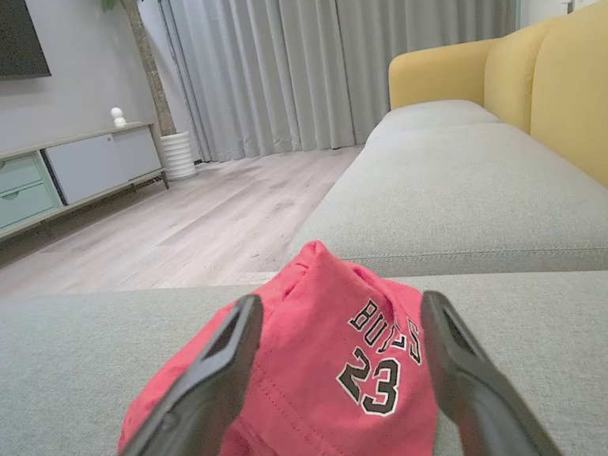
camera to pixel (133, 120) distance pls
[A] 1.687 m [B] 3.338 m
B
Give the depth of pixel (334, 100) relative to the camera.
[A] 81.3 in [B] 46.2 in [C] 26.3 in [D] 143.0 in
D
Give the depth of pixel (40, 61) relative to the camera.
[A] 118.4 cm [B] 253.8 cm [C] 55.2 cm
B
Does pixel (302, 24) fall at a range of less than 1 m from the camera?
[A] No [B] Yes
A
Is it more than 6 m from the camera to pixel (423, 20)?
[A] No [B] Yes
A
